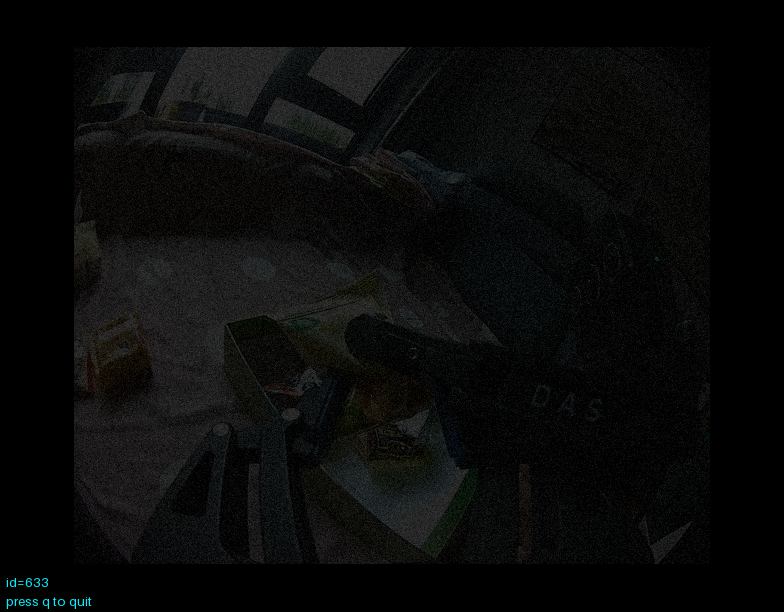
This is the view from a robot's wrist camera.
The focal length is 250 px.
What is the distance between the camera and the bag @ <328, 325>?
4.4 inches
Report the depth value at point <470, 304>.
30.1 inches
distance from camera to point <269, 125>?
33.5 inches
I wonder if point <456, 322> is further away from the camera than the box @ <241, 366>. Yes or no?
yes
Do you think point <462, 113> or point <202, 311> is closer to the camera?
point <202, 311>
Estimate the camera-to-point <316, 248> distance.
21.5 inches
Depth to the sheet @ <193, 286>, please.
10.7 inches
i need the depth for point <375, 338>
3.9 inches
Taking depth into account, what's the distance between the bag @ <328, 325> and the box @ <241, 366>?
5.0 inches
